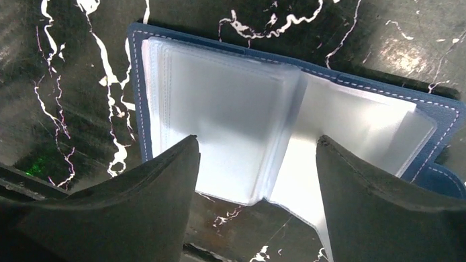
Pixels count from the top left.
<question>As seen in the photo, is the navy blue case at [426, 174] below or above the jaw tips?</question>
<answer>below</answer>
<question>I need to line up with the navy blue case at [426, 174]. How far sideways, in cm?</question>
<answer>9 cm right</answer>
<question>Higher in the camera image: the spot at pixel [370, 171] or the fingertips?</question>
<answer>the fingertips</answer>
